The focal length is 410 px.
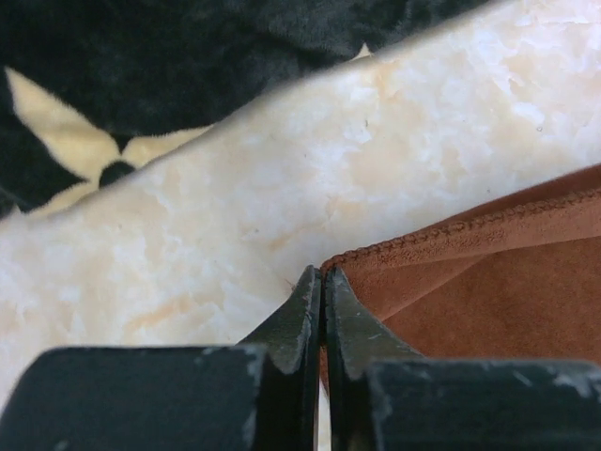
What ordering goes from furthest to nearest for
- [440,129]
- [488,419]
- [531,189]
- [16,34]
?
1. [440,129]
2. [531,189]
3. [16,34]
4. [488,419]

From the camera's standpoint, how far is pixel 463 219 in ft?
0.902

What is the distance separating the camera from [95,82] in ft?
0.772

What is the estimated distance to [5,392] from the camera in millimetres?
288

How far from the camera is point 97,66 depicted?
227mm

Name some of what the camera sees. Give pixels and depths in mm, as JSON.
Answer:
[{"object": "brown towel", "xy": [568, 283], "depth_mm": 250}]

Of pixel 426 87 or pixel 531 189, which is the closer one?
pixel 531 189

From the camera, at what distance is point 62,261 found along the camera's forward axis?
307mm

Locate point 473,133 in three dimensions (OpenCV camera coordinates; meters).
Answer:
(0.128, -0.068, 0.293)

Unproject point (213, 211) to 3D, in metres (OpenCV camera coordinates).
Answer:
(-0.063, -0.010, 0.302)

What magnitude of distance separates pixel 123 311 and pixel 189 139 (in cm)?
13.0

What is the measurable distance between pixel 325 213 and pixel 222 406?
26.2 centimetres

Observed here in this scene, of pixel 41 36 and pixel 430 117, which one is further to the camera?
pixel 430 117

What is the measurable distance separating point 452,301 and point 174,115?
0.714 feet

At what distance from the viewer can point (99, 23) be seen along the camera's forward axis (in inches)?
8.24

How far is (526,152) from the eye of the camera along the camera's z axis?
0.284 meters

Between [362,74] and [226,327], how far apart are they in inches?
8.49

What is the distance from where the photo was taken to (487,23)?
314mm
